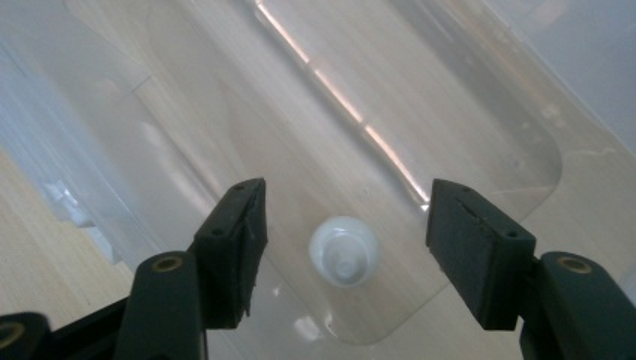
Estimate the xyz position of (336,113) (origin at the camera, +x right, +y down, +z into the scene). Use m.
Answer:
(0.012, -0.041, 0.200)

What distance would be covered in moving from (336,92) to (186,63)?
9.6cm

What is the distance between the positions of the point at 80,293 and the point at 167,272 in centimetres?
18.4

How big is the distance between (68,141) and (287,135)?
5.48 inches

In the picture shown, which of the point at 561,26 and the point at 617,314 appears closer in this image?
the point at 617,314

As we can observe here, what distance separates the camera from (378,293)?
19.2 cm

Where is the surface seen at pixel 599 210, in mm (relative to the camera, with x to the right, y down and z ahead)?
(167, 18, 192)

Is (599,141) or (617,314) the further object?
(599,141)

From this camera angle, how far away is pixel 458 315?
0.19 m

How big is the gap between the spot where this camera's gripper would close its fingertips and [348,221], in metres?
0.08

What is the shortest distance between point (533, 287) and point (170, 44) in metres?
0.22

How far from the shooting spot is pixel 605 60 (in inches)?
7.78

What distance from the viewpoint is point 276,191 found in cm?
19.8

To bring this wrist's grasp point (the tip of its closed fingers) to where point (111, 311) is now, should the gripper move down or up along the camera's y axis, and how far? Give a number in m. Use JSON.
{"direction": "down", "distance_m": 0.020}

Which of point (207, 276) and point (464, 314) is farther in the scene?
point (464, 314)

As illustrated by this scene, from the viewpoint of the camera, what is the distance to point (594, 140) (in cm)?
19.5

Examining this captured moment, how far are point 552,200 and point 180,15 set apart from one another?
256mm

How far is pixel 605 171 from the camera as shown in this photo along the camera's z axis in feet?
0.63

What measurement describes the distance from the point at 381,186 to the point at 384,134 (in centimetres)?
3.2

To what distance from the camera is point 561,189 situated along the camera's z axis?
0.19 metres

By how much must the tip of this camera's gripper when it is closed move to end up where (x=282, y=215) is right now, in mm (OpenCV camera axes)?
(-30, 15, 84)

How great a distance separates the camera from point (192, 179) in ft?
0.66

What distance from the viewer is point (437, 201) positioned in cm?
10.1

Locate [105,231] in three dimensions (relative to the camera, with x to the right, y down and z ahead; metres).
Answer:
(-0.130, 0.032, 0.199)

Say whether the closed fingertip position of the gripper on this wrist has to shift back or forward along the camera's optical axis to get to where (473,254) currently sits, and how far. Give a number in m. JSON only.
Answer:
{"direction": "back", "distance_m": 0.033}
